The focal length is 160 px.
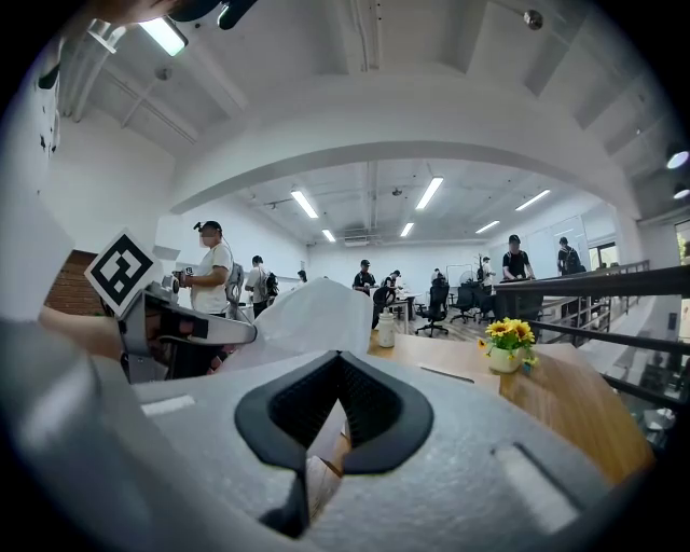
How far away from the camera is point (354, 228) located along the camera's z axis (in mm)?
6000

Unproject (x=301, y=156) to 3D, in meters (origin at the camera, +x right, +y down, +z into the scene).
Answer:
(-0.356, -0.986, 1.188)

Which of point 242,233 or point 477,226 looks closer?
point 242,233

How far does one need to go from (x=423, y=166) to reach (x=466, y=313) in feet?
12.784

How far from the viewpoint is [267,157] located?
1232 mm

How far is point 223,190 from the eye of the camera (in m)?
1.452

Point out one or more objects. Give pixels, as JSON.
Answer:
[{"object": "sheet", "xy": [313, 318]}]

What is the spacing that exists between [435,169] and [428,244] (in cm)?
299.9

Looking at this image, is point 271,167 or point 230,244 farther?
point 230,244

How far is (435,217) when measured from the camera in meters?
5.207

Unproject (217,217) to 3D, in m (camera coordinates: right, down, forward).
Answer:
(-2.466, -1.101, 2.638)

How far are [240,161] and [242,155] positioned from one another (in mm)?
78

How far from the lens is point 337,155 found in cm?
121.2

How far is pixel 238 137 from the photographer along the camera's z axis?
1.361m

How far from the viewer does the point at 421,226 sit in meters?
5.658

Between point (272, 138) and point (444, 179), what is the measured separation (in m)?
3.929

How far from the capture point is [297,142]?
119.6cm

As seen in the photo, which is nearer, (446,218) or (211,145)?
(211,145)
